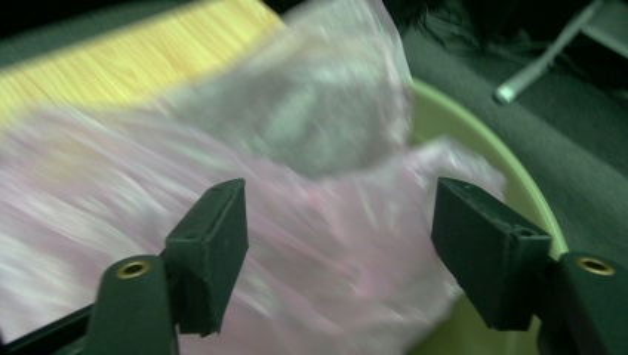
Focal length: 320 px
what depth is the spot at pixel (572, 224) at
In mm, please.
Approximately 1212 mm.
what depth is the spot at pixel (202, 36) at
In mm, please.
Approximately 482 mm.
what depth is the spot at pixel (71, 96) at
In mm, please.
Approximately 394 mm.
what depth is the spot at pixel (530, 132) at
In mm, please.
Approximately 1418 mm.
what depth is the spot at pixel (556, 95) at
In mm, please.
Approximately 1566 mm.
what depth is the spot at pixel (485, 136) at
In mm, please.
Approximately 185 mm.
